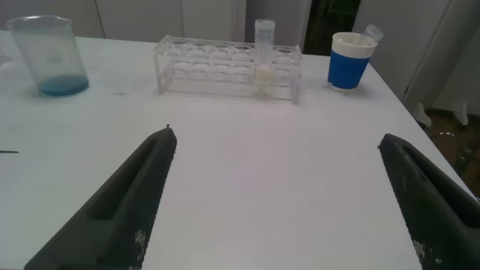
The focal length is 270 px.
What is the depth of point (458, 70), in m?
1.647
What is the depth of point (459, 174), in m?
1.069
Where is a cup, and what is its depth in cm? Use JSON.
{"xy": [350, 54], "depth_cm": 45.4}
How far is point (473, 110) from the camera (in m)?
1.763
